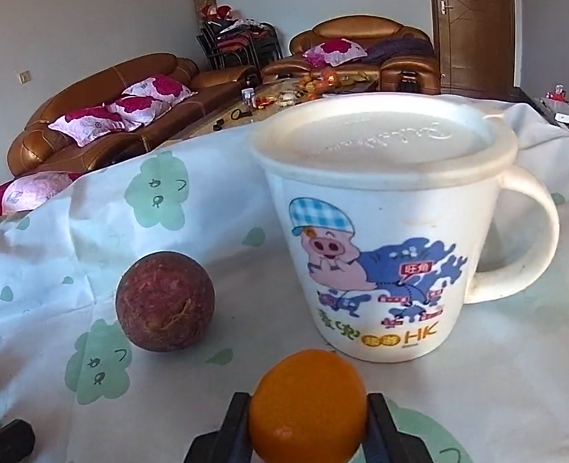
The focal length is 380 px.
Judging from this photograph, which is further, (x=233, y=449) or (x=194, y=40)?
(x=194, y=40)

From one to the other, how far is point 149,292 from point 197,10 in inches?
182.83

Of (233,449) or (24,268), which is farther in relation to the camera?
(24,268)

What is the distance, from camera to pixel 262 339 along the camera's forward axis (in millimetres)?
180

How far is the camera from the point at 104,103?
2.498 metres

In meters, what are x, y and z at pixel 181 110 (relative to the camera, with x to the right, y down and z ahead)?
(-0.744, -0.900, 2.566)

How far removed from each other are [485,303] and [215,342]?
13.9 cm

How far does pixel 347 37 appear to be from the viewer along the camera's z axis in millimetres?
3322

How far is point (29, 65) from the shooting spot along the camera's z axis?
2171 millimetres

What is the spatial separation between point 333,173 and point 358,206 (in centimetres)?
1.2

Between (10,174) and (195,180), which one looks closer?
(195,180)

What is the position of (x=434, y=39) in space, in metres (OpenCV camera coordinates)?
(1.550, -2.166, 3.472)

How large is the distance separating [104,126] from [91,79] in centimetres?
81.4

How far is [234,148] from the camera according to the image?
253 millimetres

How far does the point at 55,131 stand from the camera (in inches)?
82.82

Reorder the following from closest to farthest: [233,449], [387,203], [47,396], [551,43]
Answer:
1. [233,449]
2. [387,203]
3. [47,396]
4. [551,43]

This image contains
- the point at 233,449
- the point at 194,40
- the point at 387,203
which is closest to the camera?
the point at 233,449

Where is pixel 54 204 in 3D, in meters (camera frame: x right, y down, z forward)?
(-0.172, -0.028, 0.245)

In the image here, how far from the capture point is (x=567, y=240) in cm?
15.0

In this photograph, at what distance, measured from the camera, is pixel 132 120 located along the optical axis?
2.331 metres

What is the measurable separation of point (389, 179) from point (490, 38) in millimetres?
4385

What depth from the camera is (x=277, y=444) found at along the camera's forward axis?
0.091 m

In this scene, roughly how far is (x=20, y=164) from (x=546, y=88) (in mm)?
4183
